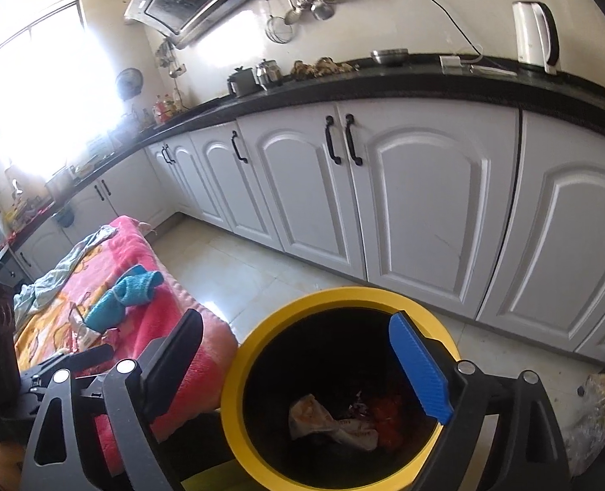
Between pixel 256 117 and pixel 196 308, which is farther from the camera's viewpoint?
pixel 256 117

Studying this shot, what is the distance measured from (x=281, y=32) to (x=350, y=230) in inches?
40.43

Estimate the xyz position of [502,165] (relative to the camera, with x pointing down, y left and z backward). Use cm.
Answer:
(-14.6, -36.9, -35.1)

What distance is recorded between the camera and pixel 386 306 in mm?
307

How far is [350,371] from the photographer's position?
0.40 metres

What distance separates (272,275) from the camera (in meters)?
1.16

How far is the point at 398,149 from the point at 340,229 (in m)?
0.35

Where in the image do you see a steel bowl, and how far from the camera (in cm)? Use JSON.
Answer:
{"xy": [389, 55], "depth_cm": 65.7}

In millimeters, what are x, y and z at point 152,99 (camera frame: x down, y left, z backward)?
(-1353, 1370, -1794)

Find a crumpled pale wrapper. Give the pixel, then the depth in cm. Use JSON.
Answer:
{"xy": [332, 424], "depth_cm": 34.5}

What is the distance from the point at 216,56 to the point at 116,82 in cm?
110.7

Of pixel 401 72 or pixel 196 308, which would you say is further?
pixel 401 72

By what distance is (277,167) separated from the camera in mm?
785

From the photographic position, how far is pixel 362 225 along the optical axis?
712 mm

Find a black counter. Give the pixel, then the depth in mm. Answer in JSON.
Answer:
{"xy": [382, 82], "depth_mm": 394}

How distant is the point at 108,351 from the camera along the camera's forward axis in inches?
7.68

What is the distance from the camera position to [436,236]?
56.3cm

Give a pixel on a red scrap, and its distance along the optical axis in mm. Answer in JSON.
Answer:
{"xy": [387, 414], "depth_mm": 356}

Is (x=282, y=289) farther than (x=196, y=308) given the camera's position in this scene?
Yes

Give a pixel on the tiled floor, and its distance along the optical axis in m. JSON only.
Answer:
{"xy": [265, 275], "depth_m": 1.180}

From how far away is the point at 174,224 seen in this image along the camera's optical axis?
185.2 cm

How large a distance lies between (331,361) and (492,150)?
46.7 centimetres
